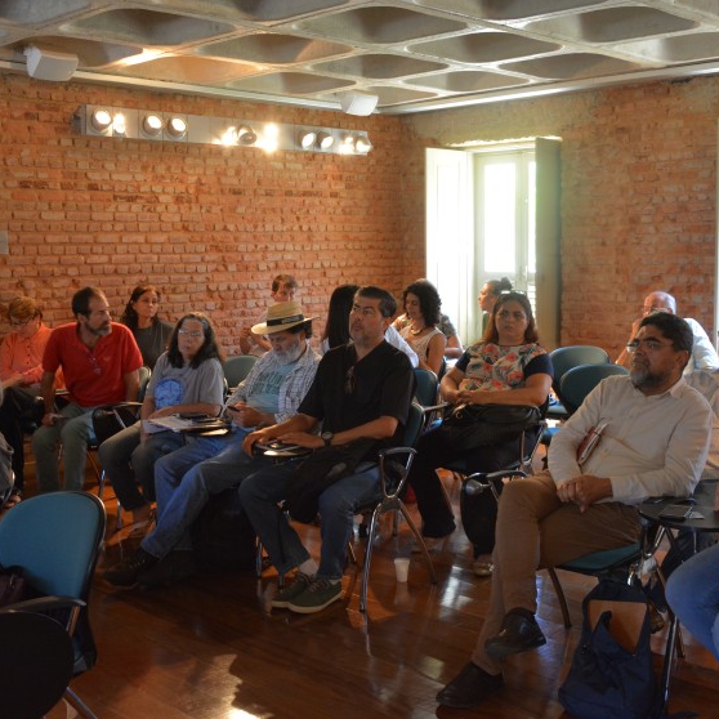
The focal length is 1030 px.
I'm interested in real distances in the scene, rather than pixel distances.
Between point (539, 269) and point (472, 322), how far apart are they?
1.49 meters

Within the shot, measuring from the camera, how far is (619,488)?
157 inches

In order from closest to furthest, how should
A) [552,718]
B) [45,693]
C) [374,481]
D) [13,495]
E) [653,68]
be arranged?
[45,693]
[552,718]
[374,481]
[13,495]
[653,68]

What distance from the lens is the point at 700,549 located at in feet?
14.4

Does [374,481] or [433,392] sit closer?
[374,481]

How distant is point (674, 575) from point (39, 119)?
21.1 feet

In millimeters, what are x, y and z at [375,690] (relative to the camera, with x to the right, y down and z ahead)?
(62, 1276, 3974)

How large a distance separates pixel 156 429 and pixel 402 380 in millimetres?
1632

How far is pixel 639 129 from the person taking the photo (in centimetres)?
904

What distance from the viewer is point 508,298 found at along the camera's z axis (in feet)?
18.7

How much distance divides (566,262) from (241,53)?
148 inches

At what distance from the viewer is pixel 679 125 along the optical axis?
346 inches

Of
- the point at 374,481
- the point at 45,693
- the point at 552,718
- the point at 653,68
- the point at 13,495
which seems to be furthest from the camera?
the point at 653,68

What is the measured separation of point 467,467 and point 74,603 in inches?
115

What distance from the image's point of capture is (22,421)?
7.35 m

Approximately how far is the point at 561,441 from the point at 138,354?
11.5 feet

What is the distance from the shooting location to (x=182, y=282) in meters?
9.25

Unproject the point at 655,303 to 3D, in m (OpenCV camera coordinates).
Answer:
(2.24, -0.43, 7.76)

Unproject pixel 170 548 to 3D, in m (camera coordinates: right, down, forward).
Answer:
(-0.96, 0.96, 5.23)

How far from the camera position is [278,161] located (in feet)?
32.8

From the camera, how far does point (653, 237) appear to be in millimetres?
9074

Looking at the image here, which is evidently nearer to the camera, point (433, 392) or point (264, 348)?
point (433, 392)

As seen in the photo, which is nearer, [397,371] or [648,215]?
[397,371]
